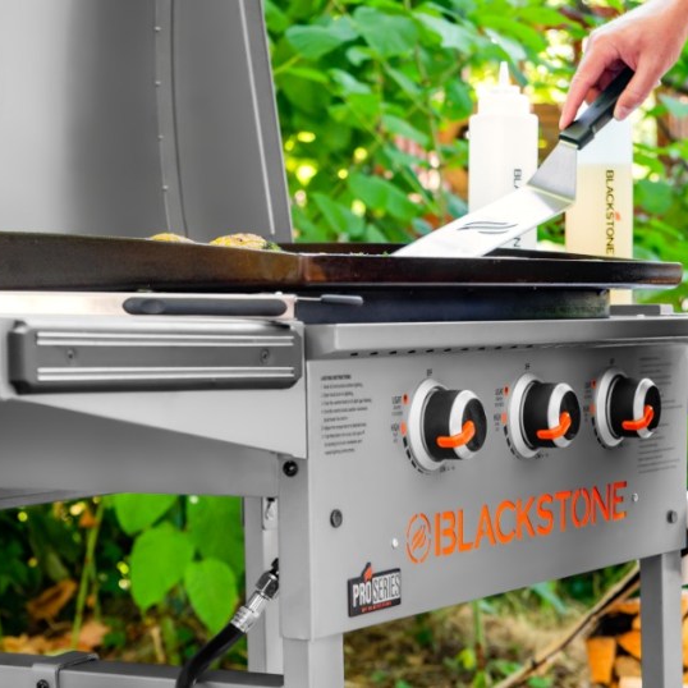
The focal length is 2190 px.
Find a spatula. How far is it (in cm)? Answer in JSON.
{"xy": [530, 196], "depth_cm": 215.8}
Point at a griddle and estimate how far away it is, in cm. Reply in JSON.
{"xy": [251, 270], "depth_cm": 178.5}
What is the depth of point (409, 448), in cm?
187.4
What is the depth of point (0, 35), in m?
2.23
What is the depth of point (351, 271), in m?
1.80
